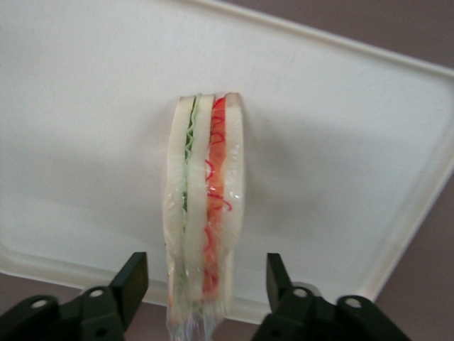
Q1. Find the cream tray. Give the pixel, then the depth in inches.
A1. <85, 142>, 8.7 inches

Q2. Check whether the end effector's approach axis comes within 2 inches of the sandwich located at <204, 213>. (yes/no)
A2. yes

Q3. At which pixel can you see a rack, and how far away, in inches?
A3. not visible

